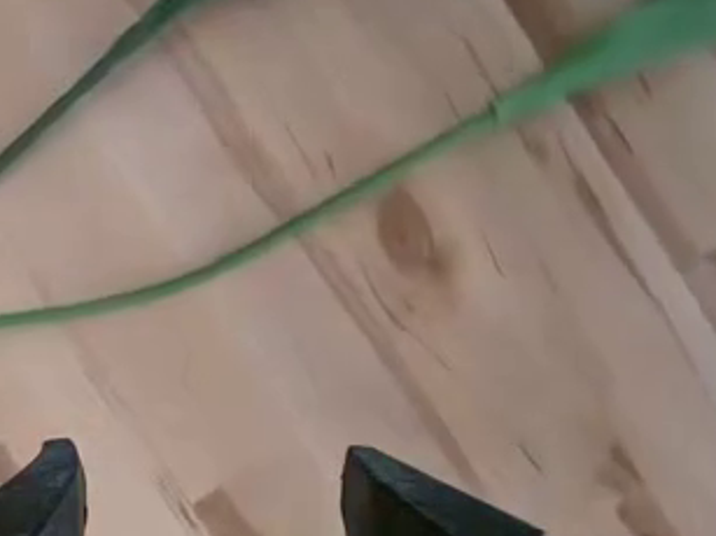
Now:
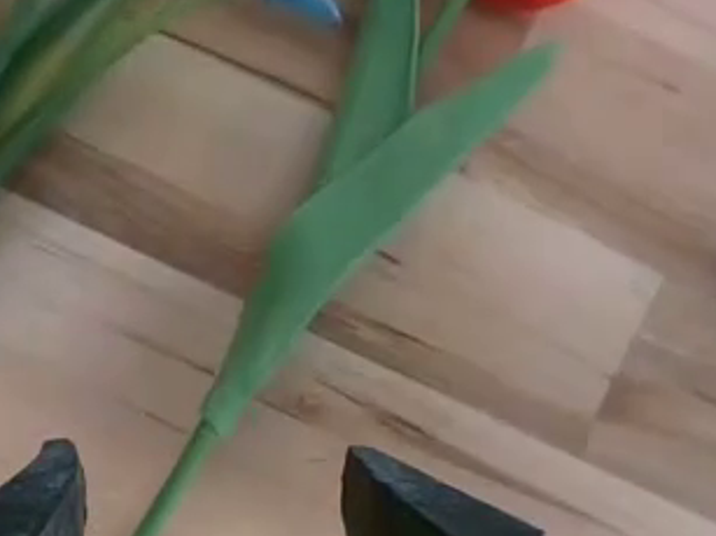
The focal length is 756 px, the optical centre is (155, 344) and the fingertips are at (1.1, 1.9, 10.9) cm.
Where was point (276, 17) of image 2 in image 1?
out of view
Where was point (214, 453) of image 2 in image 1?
[469, 141]
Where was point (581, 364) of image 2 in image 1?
out of view
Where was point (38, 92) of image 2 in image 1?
out of view
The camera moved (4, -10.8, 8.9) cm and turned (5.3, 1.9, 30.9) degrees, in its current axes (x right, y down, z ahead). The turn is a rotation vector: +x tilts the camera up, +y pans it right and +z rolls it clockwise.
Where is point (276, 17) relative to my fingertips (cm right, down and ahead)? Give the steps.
In image 1: out of view, so can't triangulate
Depth by eye ≈ 16.0 cm
Right of the camera = (x − centre x) × depth / focal length = (276 − 155) × 16.0 / 756 = 2.6 cm
Down from the camera = (y − centre y) × depth / focal length = (17 − 344) × 16.0 / 756 = -6.9 cm
From the fingertips = (right, down, depth) − fingertips = (2.6, -6.9, 16.0) − (1.1, 1.9, 10.9) = (1.5, -8.8, 5.1) cm
Between the fingers? no
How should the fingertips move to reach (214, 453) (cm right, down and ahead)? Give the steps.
In image 1: (469, 141)
Lens distortion: small
Corrected for the turn = (469, 141) rotated by (-5.3, -1.9, -30.9) degrees = (308, 93)
Parallax in y = 93 − 453 = -360 px
Pixels from centre = 93 − 344 = -251 px
Depth = (focal length × move down − pixels from centre × move ahead) / parallax = (756 × (-10.8) − (-251) × 8.9) / (-360) = (-8164.8 − (-2233.9)) / (-360) = -5930.9 / (-360) = 16.5 cm
Right of the camera = (x − centre x) × depth / focal length = (214 − 155) × 16.5 / 756 = 1.3 cm
Down from the camera = (y − centre y) × depth / focal length = (453 − 344) × 16.5 / 756 = 2.4 cm
From the fingertips = (right, down, depth) − fingertips = (1.3, 2.4, 16.5) − (1.1, 1.9, 10.9) = (0.2, 0.5, 5.6) cm
Between the fingers? no
